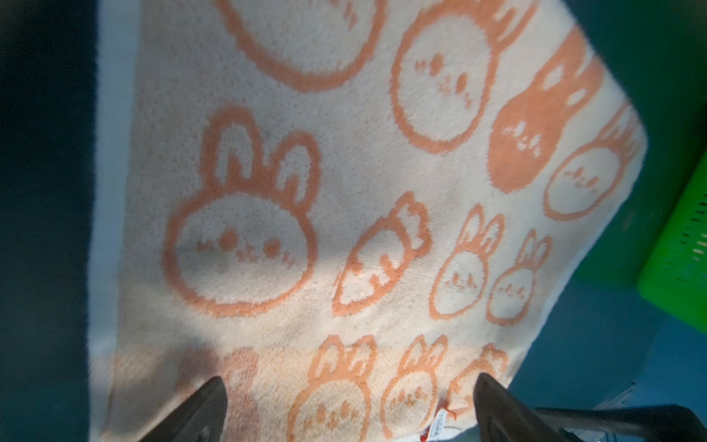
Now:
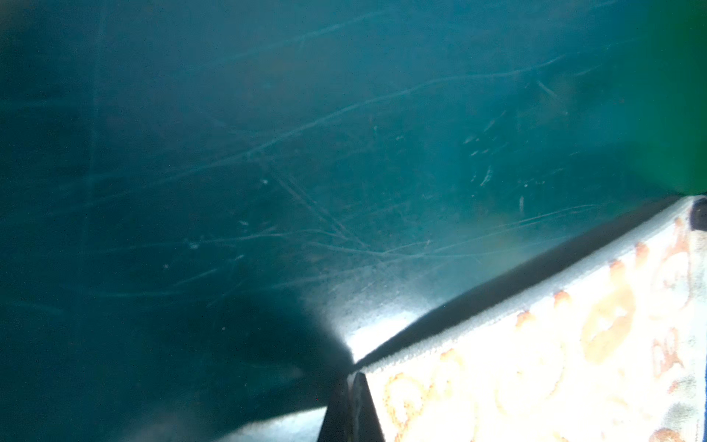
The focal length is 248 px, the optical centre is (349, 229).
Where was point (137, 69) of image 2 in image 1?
out of view
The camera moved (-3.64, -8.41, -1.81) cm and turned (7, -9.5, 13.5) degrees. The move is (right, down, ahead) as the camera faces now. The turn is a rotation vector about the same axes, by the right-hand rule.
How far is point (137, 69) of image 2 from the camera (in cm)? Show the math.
Match in image 1: out of view, so can't triangulate
Estimated depth ≈ 6.3 cm
